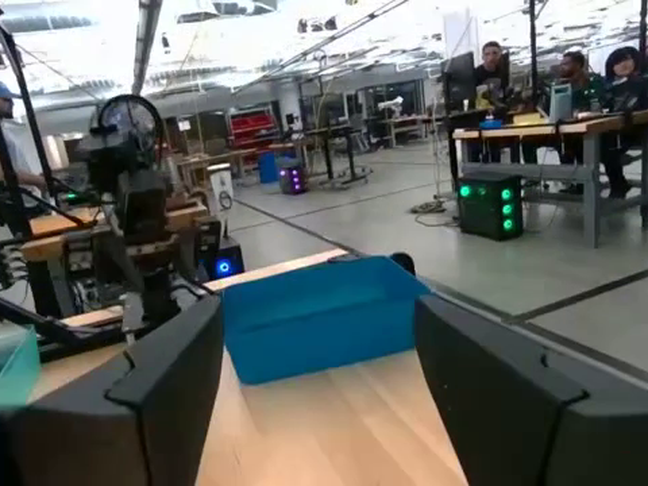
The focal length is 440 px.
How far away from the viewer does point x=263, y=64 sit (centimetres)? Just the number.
519.5
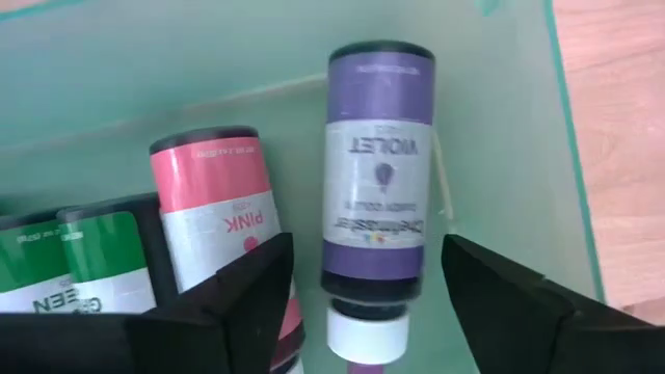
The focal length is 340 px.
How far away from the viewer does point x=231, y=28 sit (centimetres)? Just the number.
13.1
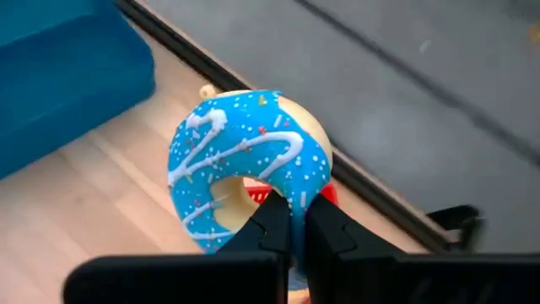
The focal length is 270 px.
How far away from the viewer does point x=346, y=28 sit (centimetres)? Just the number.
168.4
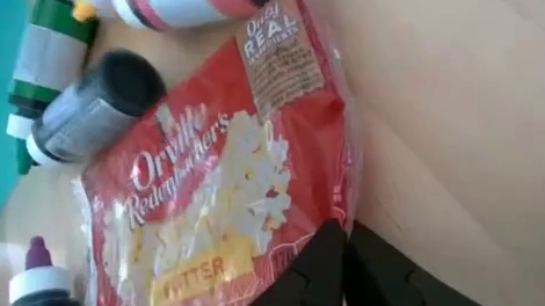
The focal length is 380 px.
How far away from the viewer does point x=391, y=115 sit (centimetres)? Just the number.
11.7
